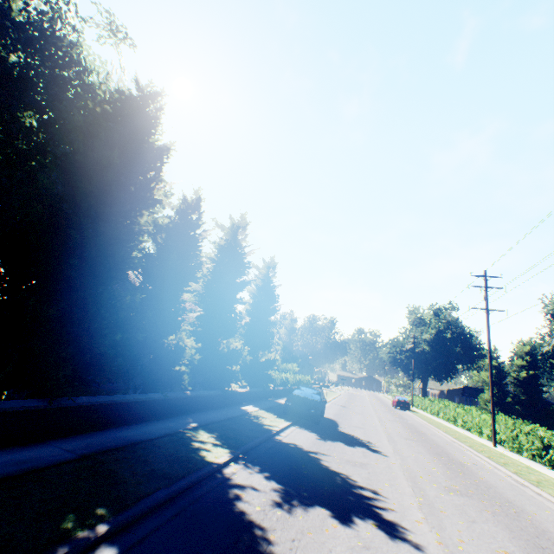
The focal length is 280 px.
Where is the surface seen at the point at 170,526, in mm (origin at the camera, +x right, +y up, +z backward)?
(-1522, -3583, -3975)

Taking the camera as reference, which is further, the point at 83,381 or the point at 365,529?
the point at 83,381

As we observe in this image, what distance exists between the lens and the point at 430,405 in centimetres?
3681

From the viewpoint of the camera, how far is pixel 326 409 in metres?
21.9

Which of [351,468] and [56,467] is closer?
[56,467]

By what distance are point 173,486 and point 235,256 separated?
39.2ft

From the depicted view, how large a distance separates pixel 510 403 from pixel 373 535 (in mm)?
53106

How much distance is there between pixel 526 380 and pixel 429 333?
60.7 ft

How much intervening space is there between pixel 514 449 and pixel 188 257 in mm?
21457

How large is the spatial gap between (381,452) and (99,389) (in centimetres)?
1243

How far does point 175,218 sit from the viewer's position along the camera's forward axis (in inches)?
441

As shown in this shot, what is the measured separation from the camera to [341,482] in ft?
22.5

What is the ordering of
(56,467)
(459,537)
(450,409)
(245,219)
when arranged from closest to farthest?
(56,467)
(459,537)
(245,219)
(450,409)

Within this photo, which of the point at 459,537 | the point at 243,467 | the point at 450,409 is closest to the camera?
the point at 459,537

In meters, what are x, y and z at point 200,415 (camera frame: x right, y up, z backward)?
(-3.02, -5.44, -10.91)

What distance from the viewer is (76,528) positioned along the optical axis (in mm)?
3408

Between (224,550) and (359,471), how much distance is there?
18.5ft

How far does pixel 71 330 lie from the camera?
783cm

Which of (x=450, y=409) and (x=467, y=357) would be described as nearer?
(x=450, y=409)

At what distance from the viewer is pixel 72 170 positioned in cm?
738

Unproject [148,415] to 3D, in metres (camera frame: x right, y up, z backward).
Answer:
(-4.13, -4.46, -8.89)

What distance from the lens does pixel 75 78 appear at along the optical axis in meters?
10.3

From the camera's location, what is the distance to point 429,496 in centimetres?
705
